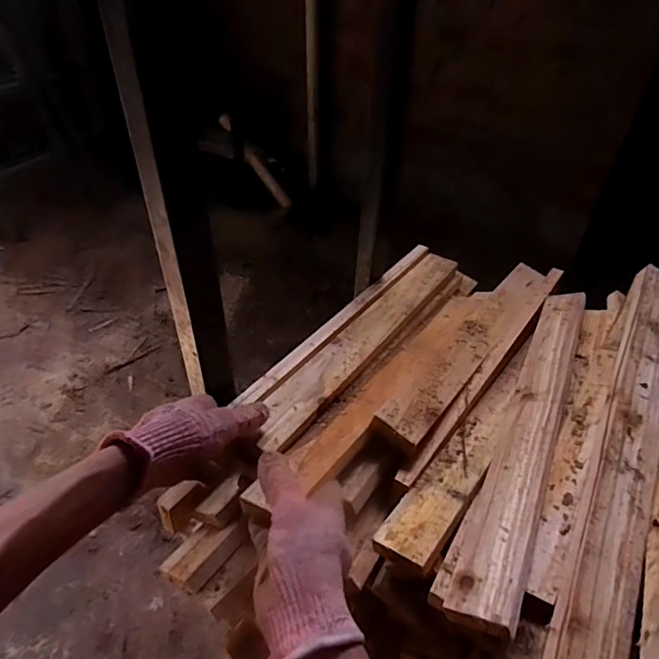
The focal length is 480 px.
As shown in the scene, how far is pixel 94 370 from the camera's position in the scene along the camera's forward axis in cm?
182.9

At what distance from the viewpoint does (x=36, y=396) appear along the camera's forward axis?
5.697 ft

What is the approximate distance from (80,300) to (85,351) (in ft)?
1.284

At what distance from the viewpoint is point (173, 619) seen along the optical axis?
1.247 m

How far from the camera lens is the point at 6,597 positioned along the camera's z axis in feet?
0.993

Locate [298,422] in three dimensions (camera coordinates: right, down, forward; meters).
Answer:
(-0.032, 0.096, 0.499)

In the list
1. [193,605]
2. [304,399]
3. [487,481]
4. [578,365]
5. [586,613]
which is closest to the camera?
[586,613]

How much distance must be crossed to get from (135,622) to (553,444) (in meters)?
1.198

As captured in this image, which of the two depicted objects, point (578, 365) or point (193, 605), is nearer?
point (578, 365)

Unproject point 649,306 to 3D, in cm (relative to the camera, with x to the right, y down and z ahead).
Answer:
(38.9, -2.8, 58.9)

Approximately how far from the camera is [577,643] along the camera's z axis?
351 mm

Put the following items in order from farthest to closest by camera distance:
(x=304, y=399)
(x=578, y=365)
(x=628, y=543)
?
(x=578, y=365) > (x=304, y=399) > (x=628, y=543)

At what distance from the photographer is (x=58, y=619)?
4.008 ft

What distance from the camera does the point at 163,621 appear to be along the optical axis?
1239 mm

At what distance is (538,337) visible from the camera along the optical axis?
65.2cm

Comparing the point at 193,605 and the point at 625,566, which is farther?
the point at 193,605

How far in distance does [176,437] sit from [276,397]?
0.516 ft

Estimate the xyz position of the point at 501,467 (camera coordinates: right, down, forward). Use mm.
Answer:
(170, 137, 479)

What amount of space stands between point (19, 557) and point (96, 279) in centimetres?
217.4

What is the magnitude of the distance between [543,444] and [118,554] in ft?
4.140

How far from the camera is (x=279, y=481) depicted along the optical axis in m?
0.362

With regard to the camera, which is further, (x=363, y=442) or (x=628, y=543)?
(x=363, y=442)
